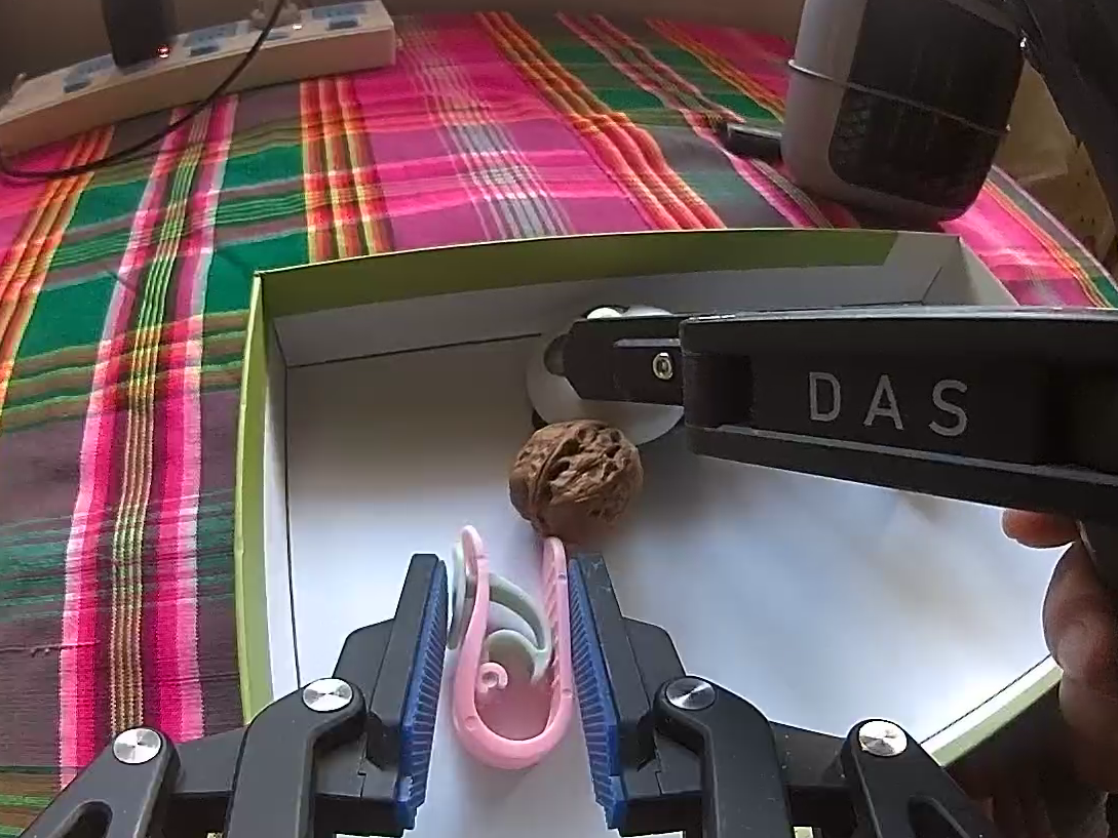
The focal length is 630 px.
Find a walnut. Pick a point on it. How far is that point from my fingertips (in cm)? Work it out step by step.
Where the fingertips would meet: pixel (503, 577), depth: about 13.1 cm
Walnut: pixel (576, 476), depth: about 12.9 cm
Ahead = object depth - fingertip depth = 12.9 - 13.1 = -0.2 cm
Right of the fingertips: about 1.5 cm
Down from the fingertips: about -2.2 cm
Total distance = sqrt(ahead^2 + right^2 + down^2) = sqrt((-0.2)^2 + 1.5^2 + (-2.2)^2) = 2.7 cm
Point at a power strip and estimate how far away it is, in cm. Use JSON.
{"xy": [348, 36], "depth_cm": 30.3}
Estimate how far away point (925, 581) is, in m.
0.14
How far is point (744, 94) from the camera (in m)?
0.34
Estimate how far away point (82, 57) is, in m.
0.37
